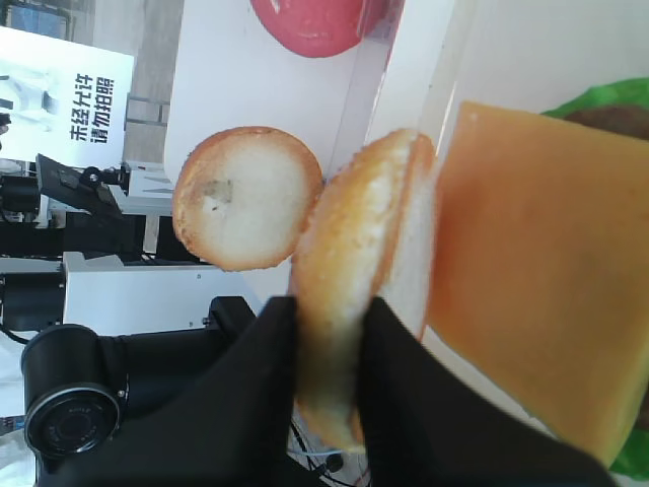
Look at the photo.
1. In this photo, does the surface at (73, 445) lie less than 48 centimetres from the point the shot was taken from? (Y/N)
Y
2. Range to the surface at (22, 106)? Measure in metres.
Roughly 2.497 metres from the viewpoint.
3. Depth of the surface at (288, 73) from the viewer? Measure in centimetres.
I'd estimate 39.4 centimetres.
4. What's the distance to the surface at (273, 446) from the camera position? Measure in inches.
That's 3.2 inches.
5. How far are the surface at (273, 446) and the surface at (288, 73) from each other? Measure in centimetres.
~35.1 centimetres
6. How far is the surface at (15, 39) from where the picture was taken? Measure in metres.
About 2.396 metres.
